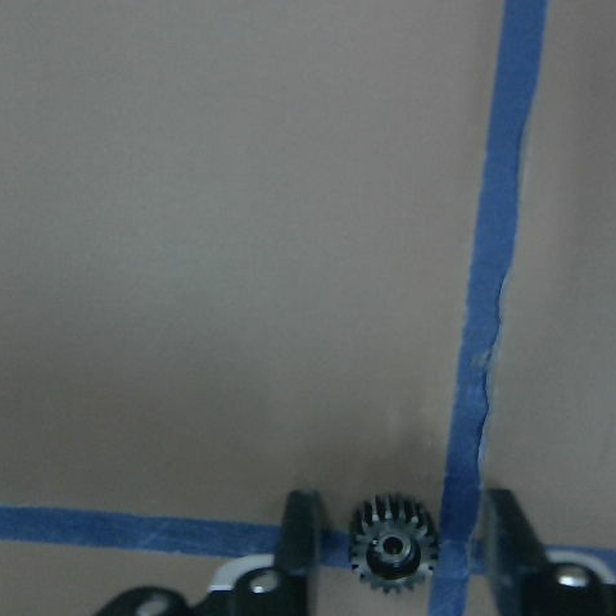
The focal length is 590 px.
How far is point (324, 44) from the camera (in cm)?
13.6
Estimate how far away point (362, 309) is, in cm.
14.5
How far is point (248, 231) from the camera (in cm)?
14.2
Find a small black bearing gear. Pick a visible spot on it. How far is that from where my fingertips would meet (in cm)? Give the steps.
Where the fingertips would meet: pixel (399, 523), depth: about 16.0 cm
Small black bearing gear: pixel (394, 539), depth: about 14.8 cm
Forward = object depth - fingertip depth = 14.8 - 16.0 = -1.2 cm
Right of the fingertips: about -0.2 cm
Down from the fingertips: about 0.0 cm
Straight-line distance = sqrt(forward^2 + right^2 + down^2) = sqrt((-1.2)^2 + (-0.2)^2 + 0.0^2) = 1.2 cm
